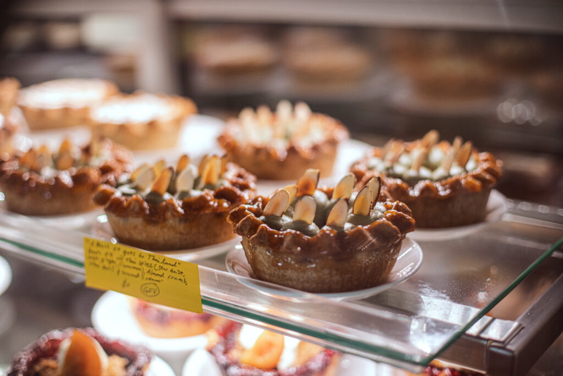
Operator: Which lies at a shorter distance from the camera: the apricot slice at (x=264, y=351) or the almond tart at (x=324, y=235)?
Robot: Comparing how far the apricot slice at (x=264, y=351) and the almond tart at (x=324, y=235) are from the camera, the nearer is the almond tart.
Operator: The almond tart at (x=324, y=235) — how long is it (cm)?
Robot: Measured end to end, the almond tart at (x=324, y=235) is approximately 11.1 cm.
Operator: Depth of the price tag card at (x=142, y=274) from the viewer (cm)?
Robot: The estimated depth of the price tag card at (x=142, y=274) from the camera is 56.6 cm.
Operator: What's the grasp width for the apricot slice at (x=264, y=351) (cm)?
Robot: To grasp the apricot slice at (x=264, y=351), the gripper must open about 3.7 cm.
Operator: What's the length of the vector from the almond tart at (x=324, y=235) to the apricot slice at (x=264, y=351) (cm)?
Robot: Measured point to point, the almond tart at (x=324, y=235) and the apricot slice at (x=264, y=351) are 21.0 cm apart.
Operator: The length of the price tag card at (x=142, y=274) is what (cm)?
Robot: At full length, the price tag card at (x=142, y=274) measures close to 8.1 cm.
